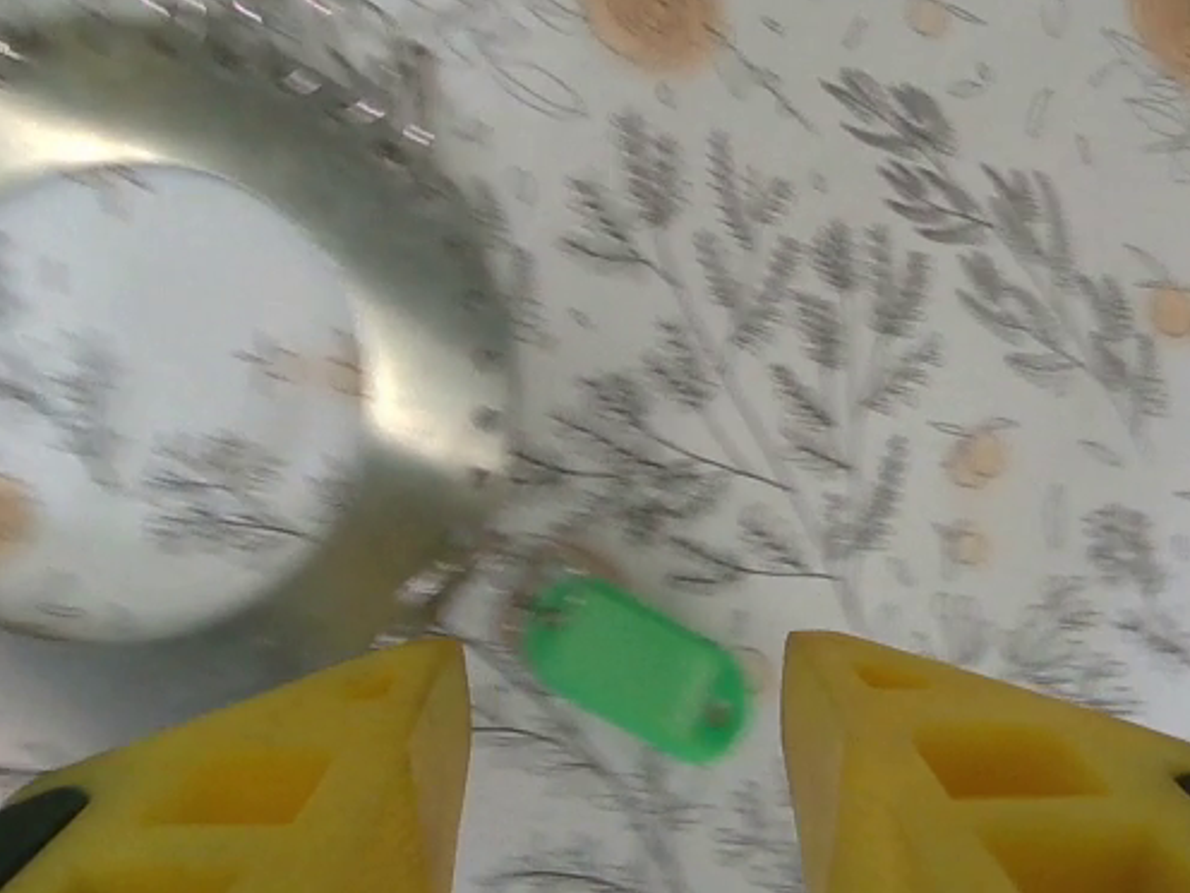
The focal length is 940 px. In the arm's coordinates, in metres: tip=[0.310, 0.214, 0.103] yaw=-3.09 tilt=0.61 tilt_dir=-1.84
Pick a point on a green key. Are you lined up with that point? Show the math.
Green key: pixel (639, 670)
Where the gripper would land if lowered vertically: (523, 576)
Offset right in the image ≈ 0.020 m
Offset up in the image ≈ -0.017 m
Image right, in the arm's axes = (cos(yaw), sin(yaw)) = (cos(-3.09), sin(-3.09)) = (-0.999, -0.052)
Image up, in the arm's axes = (-sin(yaw), cos(yaw)) = (0.052, -0.999)
Move = offset right * image right + offset up * image up = 0.020 * (-0.999, -0.052) + (-0.017) * (0.052, -0.999) = (-0.021, 0.016) m
Target = tip + move = (0.310, 0.214) + (-0.021, 0.016) = (0.289, 0.230) m
Length of the move = sqrt((-0.021)^2 + 0.016^2) = 0.026 m
Lined up (within 0.02 m)? 0.026 >= 0.02, so no
